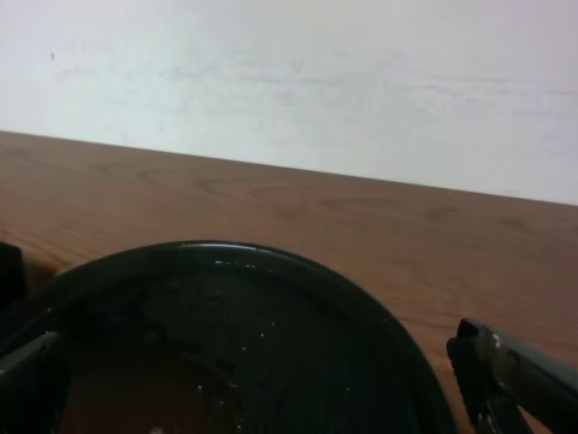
Along the camera's viewing axis, the black tray near (x=230, y=258) is 40 centimetres out.
In the real scene, the black tray near (x=230, y=258) and point (x=523, y=316) are separated by 27 centimetres, point to point.
The distance between the lens and point (x=18, y=22) is 67 centimetres.
Of point (x=101, y=327) and point (x=270, y=154), the more distant from the viewpoint is point (x=270, y=154).
